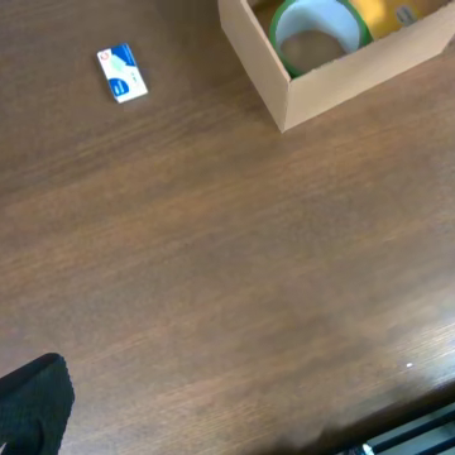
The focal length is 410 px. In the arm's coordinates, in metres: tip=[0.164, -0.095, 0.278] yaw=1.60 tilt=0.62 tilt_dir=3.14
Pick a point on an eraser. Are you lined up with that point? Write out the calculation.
Eraser: pixel (128, 87)
Where the gripper would land if it went straight down: (265, 315)
Gap right in the picture ≈ -0.138 m
Gap up in the picture ≈ 0.215 m
Picture right, in the arm's axes = (cos(yaw), sin(yaw)) = (cos(1.60), sin(1.60)) = (-0.029, 1.000)
Picture up, in the arm's axes = (-sin(yaw), cos(yaw)) = (-1.000, -0.029)
Move = gap right · picture right + gap up · picture up = -0.138 · (-0.029, 1.000) + 0.215 · (-1.000, -0.029) = (-0.211, -0.144) m
Target = tip + move = (0.164, -0.095) + (-0.211, -0.144) = (-0.047, -0.239) m
Distance to move = √((-0.211)² + (-0.144)²) = 0.255 m
Lined up (within 0.02 m)? 0.255 ≥ 0.02, so no
